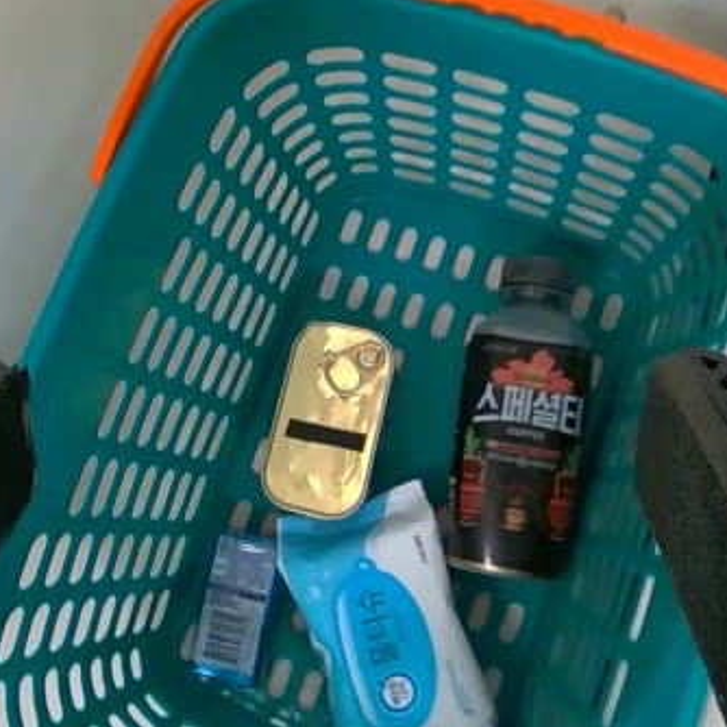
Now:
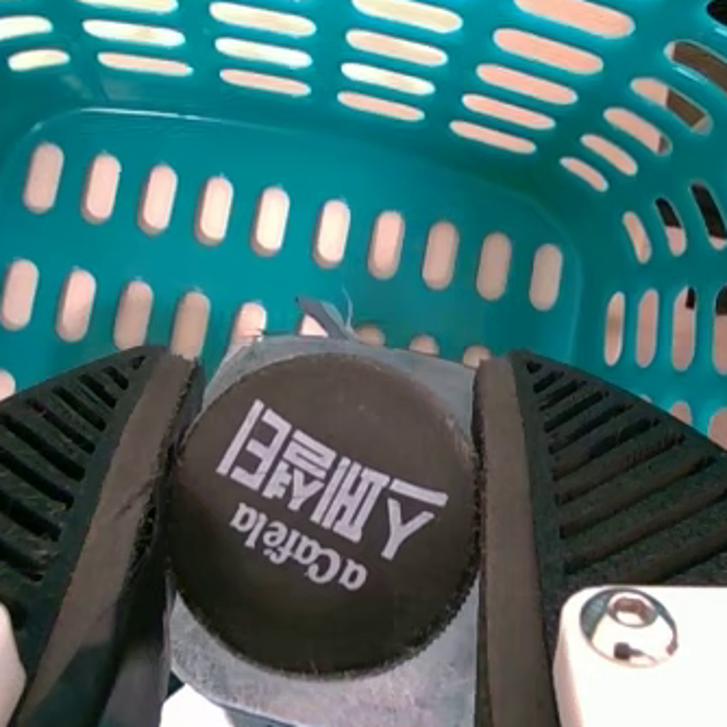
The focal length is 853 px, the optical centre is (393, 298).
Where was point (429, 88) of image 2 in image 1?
[551, 199]
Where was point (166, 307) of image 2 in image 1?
[401, 300]
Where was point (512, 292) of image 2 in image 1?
[590, 318]
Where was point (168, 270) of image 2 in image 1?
[405, 281]
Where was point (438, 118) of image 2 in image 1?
[555, 216]
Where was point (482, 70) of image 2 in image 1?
[574, 191]
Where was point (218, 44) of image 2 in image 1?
[450, 168]
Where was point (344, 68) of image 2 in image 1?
[510, 186]
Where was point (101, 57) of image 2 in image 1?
[393, 170]
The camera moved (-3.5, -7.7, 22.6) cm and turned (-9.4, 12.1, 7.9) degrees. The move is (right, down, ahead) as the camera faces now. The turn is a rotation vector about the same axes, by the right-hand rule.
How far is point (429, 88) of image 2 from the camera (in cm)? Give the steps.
In image 1: (551, 199)
Lens distortion: small
Corrected for the turn = (551, 199) rotated by (9.4, -12.1, -7.9) degrees = (346, 47)
Parallax in x = 346 - 429 = -83 px
Pixels from centre = 346 - 393 = -47 px
Depth = (focal length × move right - pixels from centre × move ahead) / parallax = (853 × (-3.5) - (-47) × 22.6) / (-83) = (-2985.5 - (-1062.2)) / (-83) = -1923.3 / (-83) = 23.2 cm
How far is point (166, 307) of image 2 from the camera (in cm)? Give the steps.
In image 1: (401, 300)
Lens distortion: small
Corrected for the turn = (401, 300) rotated by (9.4, -12.1, -7.9) degrees = (208, 169)
Parallax in y = 169 - 307 = -138 px
Pixels from centre = 169 - 298 = -129 px
Depth = (focal length × move down - pixels from centre × move ahead) / parallax = (853 × (-7.7) - (-129) × 22.6) / (-138) = (-6568.1 - (-2915.4)) / (-138) = -3652.7 / (-138) = 26.5 cm
